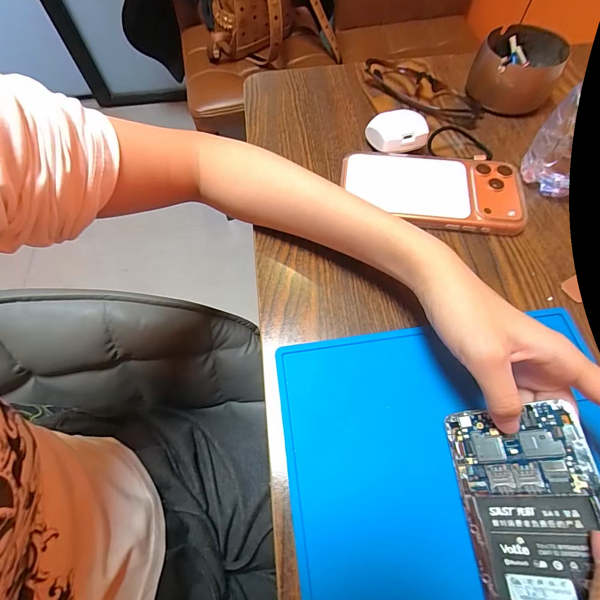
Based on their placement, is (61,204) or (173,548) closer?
(61,204)

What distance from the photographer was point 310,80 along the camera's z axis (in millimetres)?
423

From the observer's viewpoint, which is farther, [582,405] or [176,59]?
[176,59]

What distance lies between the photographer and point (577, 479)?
7.25 inches

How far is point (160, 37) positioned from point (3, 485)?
1.415m

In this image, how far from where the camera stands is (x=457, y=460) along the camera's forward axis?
0.217 metres

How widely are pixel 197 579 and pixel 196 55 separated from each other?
128.6 centimetres

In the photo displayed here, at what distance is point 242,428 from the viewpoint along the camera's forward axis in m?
0.513

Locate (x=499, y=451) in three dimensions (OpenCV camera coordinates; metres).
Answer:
(0.120, 0.091, 0.207)

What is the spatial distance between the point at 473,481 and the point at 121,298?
0.432 meters

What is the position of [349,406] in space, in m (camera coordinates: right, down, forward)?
(0.036, 0.077, 0.250)

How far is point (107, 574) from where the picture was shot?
292 millimetres

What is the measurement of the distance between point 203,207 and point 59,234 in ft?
3.492

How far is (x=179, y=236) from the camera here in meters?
1.217

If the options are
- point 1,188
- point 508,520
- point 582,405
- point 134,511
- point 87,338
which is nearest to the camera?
point 1,188

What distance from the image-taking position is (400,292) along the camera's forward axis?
280mm

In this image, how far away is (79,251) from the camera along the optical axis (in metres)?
1.148

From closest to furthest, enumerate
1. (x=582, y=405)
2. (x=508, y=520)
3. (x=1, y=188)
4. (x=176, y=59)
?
(x=1, y=188) → (x=508, y=520) → (x=582, y=405) → (x=176, y=59)

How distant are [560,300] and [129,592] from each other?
450 millimetres

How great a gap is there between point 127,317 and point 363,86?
41.3cm

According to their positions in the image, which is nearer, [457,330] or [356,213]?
[457,330]

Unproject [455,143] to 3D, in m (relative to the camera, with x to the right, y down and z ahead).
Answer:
(0.164, -0.165, 0.362)

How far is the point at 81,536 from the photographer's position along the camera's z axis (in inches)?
11.43
